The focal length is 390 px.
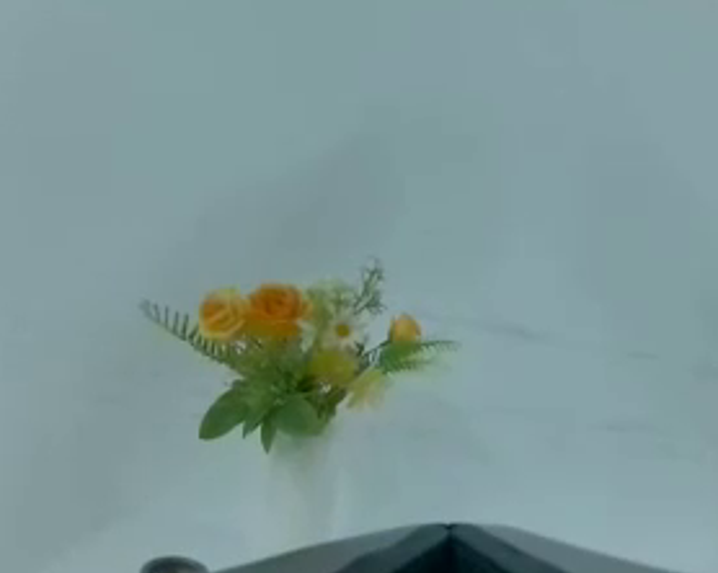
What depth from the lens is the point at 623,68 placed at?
0.528m

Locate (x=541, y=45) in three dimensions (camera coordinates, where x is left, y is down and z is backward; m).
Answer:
(-0.269, -0.395, -0.533)

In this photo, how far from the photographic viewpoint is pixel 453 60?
526mm

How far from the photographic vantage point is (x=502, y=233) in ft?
1.568

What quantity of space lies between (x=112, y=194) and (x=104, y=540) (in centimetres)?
44.0

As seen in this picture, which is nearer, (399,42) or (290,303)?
(290,303)

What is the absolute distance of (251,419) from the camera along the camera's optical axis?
284 millimetres

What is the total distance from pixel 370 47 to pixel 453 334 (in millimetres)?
421

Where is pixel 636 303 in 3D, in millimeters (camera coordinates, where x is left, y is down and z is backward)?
(-384, 15, -457)

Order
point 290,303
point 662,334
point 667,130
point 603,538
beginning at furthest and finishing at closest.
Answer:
point 667,130
point 662,334
point 603,538
point 290,303

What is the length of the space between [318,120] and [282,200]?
12.0cm

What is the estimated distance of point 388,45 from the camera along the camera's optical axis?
53.1 centimetres

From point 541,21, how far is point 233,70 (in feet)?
1.577

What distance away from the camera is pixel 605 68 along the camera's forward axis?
0.527 metres

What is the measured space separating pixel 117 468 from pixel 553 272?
607mm

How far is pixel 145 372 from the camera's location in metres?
0.455

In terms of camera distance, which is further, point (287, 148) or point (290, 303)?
point (287, 148)

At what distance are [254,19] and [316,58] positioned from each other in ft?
0.419

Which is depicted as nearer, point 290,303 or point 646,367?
point 290,303

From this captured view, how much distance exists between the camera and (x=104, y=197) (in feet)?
1.634

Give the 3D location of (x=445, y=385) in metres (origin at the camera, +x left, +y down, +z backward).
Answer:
(-0.101, 0.118, -0.444)

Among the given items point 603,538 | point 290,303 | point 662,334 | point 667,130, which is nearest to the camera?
point 290,303

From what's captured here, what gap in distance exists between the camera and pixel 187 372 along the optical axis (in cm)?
45.4
